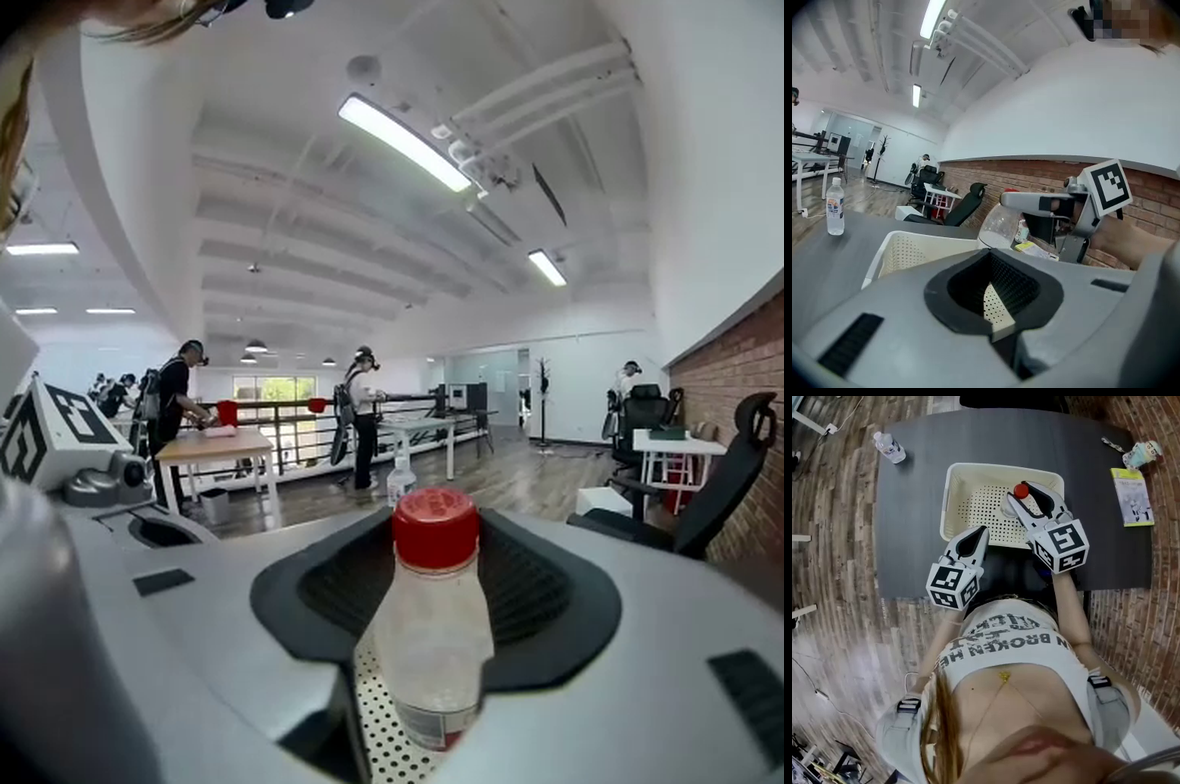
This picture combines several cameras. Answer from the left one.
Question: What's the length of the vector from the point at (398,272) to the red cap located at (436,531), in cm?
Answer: about 504.9 cm

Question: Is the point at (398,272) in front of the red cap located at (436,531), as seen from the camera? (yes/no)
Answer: no

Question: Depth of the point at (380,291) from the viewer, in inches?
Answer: about 214.8 in

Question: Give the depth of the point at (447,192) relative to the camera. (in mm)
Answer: about 2376 mm

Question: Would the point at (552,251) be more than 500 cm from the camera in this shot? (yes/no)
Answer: no

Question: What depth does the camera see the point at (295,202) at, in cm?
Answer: about 277.5 cm

